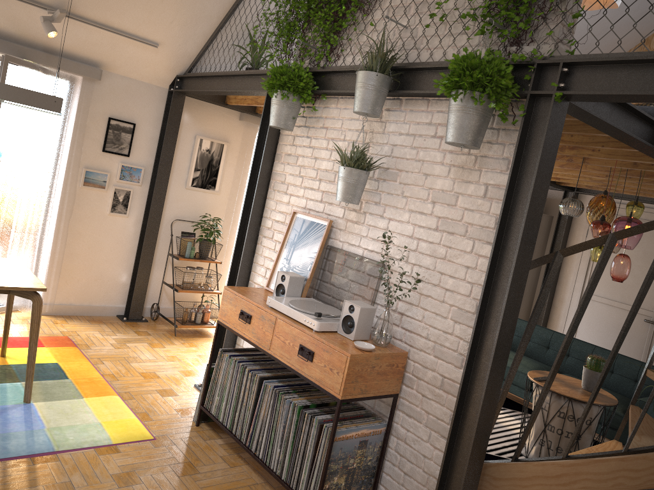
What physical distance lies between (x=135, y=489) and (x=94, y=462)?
322 millimetres

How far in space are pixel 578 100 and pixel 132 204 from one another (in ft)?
14.5

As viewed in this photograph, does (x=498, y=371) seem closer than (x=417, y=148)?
Yes

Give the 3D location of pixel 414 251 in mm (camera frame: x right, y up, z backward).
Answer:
(485, -166, -3126)

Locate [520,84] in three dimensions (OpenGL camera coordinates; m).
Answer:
(0.93, 0.65, -2.71)

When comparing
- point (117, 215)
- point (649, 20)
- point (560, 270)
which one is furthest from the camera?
point (560, 270)

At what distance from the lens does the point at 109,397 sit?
386 centimetres

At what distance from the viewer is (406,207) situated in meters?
3.21

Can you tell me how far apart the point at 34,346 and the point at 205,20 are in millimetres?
3096

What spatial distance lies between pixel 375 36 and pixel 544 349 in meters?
3.91

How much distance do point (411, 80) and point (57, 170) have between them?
3523 millimetres

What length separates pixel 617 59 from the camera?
2.32 m

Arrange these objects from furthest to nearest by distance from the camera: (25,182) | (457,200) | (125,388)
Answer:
1. (25,182)
2. (125,388)
3. (457,200)

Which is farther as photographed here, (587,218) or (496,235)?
(587,218)

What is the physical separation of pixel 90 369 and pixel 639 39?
276 inches

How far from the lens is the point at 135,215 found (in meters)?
5.73

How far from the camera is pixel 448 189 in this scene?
9.85 feet

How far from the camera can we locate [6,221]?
4.89 metres

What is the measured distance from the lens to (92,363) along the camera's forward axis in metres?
4.43

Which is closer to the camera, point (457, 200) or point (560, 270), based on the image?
point (457, 200)

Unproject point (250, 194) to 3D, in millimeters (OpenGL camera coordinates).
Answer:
(-592, 206, -4353)

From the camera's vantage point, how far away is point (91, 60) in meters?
5.16

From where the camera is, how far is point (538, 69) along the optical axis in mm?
2608
